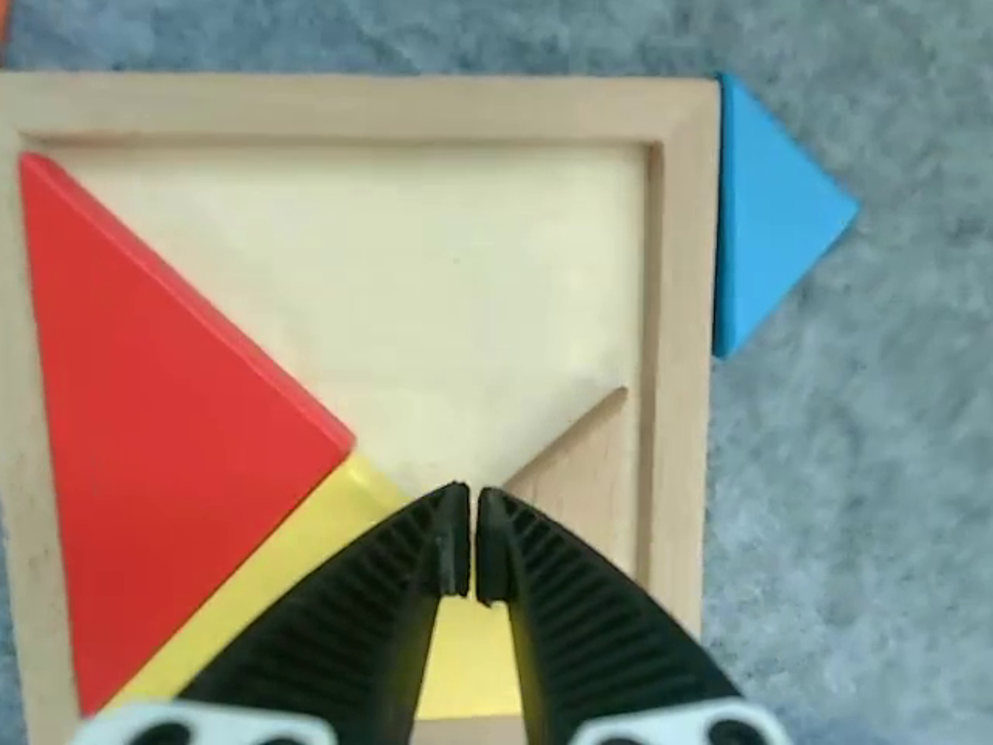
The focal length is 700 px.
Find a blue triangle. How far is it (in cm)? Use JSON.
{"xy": [768, 210], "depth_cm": 12.5}
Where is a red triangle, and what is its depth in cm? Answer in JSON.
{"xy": [154, 421], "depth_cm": 12.1}
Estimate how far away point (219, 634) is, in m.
0.13
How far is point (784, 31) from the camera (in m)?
0.13
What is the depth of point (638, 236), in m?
0.13
